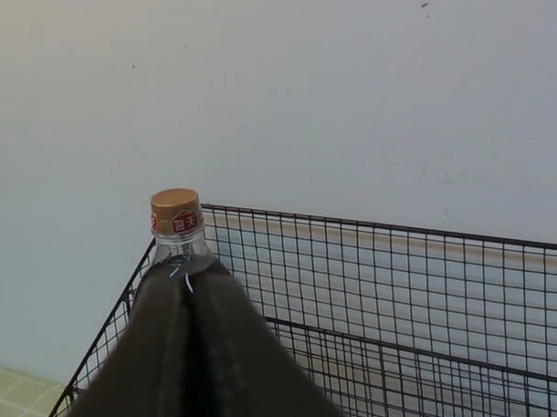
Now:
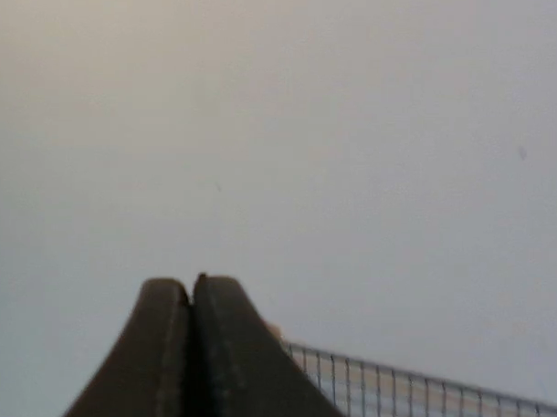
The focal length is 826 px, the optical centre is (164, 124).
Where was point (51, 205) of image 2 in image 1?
out of view
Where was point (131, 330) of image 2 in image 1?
on the gripper
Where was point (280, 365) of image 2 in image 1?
on the gripper
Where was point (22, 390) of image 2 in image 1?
out of view
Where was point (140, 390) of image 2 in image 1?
on the gripper
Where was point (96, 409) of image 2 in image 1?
on the gripper
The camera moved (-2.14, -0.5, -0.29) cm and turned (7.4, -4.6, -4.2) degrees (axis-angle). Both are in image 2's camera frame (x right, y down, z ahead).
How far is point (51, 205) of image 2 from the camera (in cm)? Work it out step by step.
Match in image 1: out of view, so can't triangulate
Depth by eye: about 88.6 cm
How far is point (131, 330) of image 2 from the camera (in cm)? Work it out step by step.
Match in image 1: it moves with the camera, so can't triangulate
Depth by eye: about 9.6 cm
